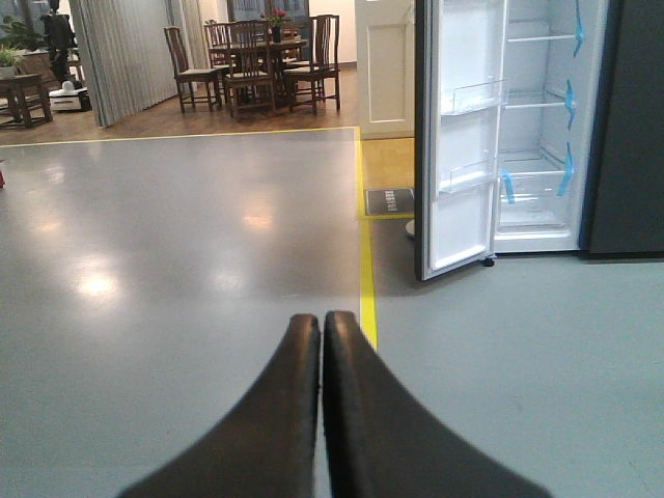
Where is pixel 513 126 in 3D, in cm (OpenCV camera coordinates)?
(90.1, -47.4, 239.6)

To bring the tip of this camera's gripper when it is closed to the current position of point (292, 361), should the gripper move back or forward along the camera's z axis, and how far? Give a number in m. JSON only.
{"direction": "back", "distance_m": 0.027}

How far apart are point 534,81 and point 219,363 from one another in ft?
5.97

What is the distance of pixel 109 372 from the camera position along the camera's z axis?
165.4 cm

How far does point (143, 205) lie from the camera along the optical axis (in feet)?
10.47

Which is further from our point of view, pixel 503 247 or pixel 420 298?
pixel 503 247

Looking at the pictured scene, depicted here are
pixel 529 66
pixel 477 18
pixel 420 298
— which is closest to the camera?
pixel 477 18

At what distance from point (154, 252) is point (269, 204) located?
76.9 cm

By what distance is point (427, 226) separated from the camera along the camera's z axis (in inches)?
72.74

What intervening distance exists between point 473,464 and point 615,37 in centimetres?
210.3

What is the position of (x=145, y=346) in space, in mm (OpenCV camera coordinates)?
(-594, 406, 1773)

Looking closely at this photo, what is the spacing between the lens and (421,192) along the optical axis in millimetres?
1803

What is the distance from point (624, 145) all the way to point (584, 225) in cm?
34.3

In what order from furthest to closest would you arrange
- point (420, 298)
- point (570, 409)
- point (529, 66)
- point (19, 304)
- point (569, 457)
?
point (529, 66)
point (19, 304)
point (420, 298)
point (570, 409)
point (569, 457)

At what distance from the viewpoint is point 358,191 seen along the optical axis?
312.3cm

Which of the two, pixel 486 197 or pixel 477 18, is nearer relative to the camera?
pixel 477 18

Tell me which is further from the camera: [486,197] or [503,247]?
[503,247]

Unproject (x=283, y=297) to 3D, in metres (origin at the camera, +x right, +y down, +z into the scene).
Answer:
(-0.138, 0.272, 2.009)

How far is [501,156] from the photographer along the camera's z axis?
244.0 cm

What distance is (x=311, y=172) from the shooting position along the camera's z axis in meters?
3.60

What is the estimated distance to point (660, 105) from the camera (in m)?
1.83

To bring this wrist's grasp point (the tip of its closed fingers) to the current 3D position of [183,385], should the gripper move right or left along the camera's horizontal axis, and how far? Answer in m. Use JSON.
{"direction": "left", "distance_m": 0.411}

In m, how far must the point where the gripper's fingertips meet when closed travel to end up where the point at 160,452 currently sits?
1.38

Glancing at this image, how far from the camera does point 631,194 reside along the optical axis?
1956 millimetres

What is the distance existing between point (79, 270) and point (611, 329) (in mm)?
2174

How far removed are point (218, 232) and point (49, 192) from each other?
1.69 m

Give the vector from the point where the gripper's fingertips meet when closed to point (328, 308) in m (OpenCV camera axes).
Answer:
(0.034, 0.269, 1.777)
